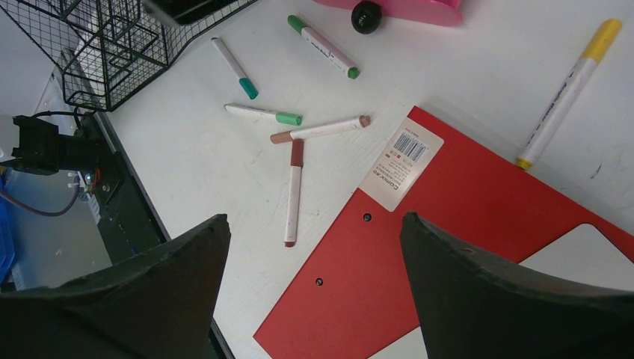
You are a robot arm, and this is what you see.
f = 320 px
- The yellow marker at column 551, row 120 sits on which side of the fingers, left or right?
= right
- Determine the axial distance between the fingertips and the yellow marker at column 551, row 120. In m, please. Just the number.
= 0.117
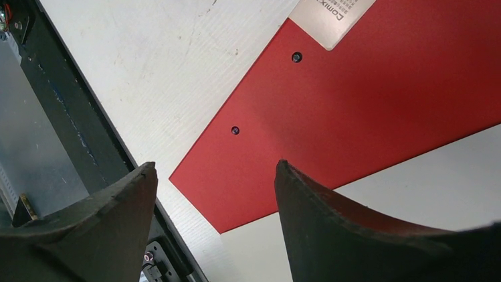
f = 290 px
- The red notebook sits on which side of the fingers, left or right?
= right
- Determine the axial distance between the fingertips and the red notebook. In m, please. Just the number.
= 0.068
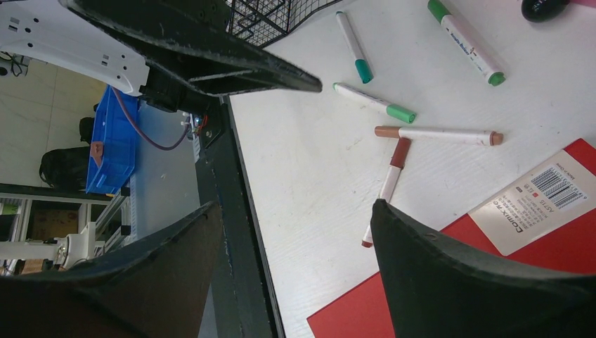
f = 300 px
- The marker at column 379, row 105 sits on which side of the fingers, left or right?
= right
- Determine the axial distance between the fingertips and the marker at column 379, row 105. In m, please. Just the number.
= 0.198
